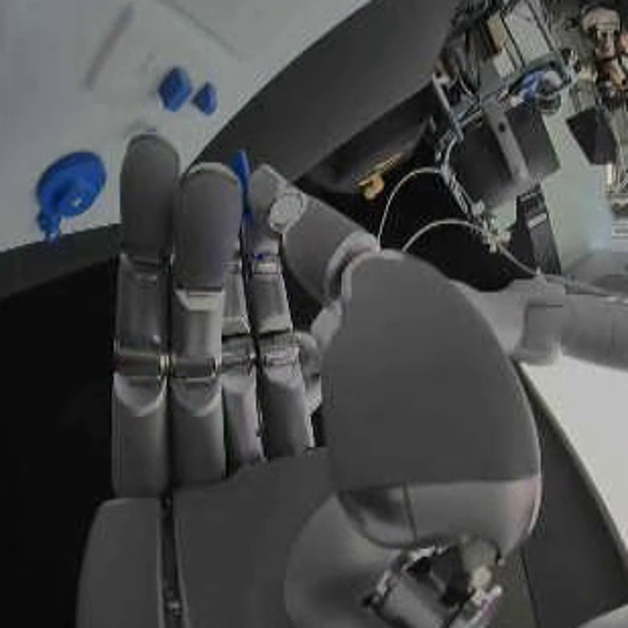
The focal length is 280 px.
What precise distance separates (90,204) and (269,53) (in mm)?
191

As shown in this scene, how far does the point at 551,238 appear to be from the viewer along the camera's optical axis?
2.680 meters

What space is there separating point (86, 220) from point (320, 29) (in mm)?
289

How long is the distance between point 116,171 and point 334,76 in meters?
0.284

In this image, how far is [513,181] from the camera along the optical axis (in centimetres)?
102.9

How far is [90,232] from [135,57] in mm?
209

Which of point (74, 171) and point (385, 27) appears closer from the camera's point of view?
point (74, 171)

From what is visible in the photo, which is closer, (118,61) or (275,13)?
(118,61)

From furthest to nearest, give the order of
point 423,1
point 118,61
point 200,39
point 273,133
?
point 273,133 → point 423,1 → point 200,39 → point 118,61

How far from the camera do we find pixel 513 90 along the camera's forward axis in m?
0.924

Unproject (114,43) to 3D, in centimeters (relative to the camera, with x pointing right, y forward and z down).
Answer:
(-11.5, 10.0, -12.3)

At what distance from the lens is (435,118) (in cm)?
128.8

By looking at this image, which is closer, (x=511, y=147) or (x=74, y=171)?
(x=74, y=171)

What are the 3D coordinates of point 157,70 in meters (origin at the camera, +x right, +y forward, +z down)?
(-0.109, 0.140, -0.134)

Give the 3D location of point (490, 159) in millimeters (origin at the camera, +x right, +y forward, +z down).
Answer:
(854, 1067, -583)

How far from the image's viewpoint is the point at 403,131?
1.301 m

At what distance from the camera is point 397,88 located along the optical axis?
477 mm

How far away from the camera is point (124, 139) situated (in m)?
0.177

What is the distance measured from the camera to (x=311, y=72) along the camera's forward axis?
0.274 m

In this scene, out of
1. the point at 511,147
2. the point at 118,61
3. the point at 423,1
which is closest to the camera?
the point at 118,61

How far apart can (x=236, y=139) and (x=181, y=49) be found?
0.619ft

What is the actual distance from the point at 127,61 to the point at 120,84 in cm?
1.6

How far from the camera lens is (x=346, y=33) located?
0.756 feet
